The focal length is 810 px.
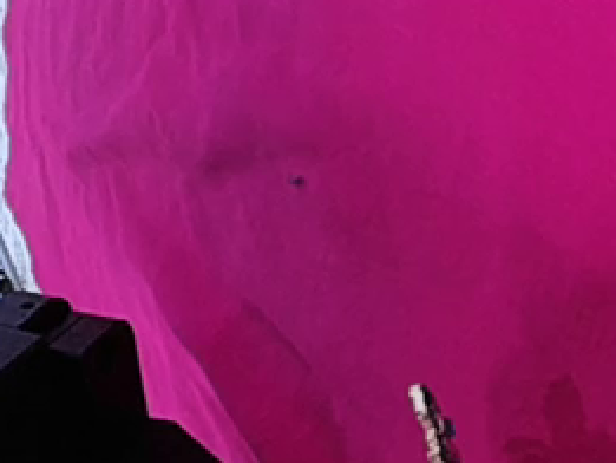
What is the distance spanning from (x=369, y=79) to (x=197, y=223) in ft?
0.30

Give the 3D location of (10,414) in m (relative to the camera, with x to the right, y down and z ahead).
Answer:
(-0.054, 0.033, 0.137)

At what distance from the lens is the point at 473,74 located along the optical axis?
11.2 cm

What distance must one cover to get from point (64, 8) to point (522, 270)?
11.48 inches

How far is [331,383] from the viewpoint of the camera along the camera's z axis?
16.2cm

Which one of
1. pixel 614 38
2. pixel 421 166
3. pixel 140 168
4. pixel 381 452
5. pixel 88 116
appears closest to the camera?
pixel 614 38

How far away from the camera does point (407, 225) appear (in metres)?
0.13

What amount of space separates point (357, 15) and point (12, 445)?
0.10 metres

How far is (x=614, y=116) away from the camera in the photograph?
0.297ft

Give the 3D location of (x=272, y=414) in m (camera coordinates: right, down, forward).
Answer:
(-0.009, 0.043, 0.190)

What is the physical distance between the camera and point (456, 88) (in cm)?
11.5

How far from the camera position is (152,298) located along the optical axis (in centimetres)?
26.1

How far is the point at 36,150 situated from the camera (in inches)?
16.84

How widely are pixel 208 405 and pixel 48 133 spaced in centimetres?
21.1

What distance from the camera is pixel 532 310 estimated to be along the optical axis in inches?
4.24

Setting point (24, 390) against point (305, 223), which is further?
point (305, 223)

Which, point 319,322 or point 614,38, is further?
point 319,322

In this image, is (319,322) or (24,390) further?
(319,322)

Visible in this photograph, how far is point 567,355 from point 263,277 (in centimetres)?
9.2

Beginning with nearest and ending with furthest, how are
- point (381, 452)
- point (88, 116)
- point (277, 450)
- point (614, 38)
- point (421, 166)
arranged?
1. point (614, 38)
2. point (421, 166)
3. point (381, 452)
4. point (277, 450)
5. point (88, 116)

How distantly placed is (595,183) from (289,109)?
80 mm

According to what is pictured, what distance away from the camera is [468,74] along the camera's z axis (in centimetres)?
11.3

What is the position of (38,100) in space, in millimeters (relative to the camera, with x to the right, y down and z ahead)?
(-143, -65, 405)
